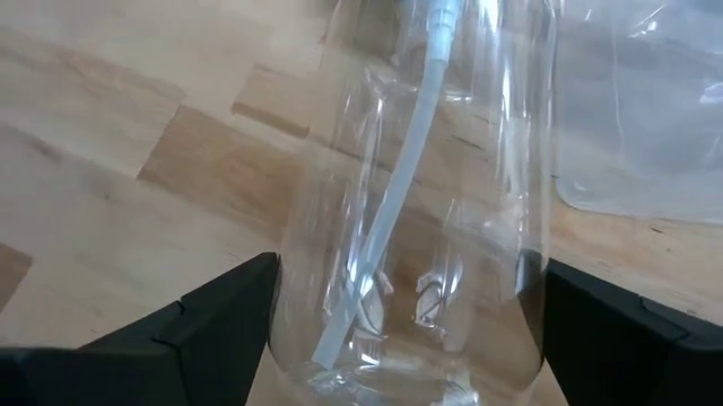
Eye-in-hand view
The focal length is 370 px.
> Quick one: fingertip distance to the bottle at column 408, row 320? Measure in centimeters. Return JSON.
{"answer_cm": 3.6}
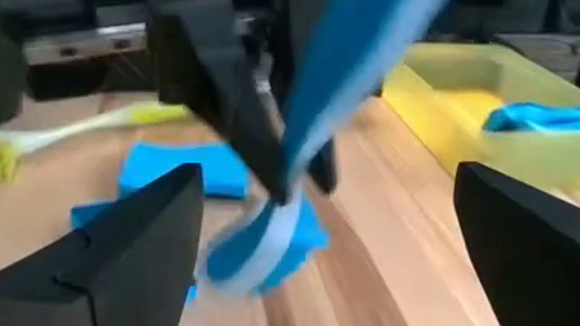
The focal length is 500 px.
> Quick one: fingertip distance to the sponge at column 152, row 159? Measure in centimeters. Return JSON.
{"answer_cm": 35.2}
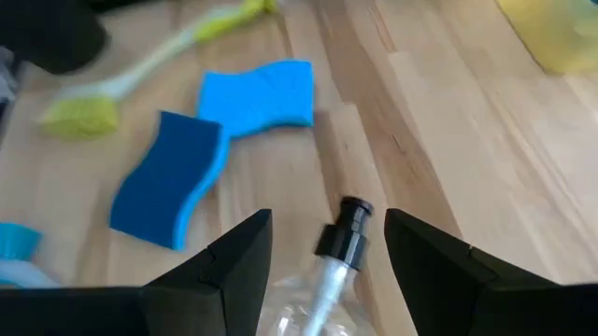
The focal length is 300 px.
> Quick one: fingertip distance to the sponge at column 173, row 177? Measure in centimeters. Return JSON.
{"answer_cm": 17.7}
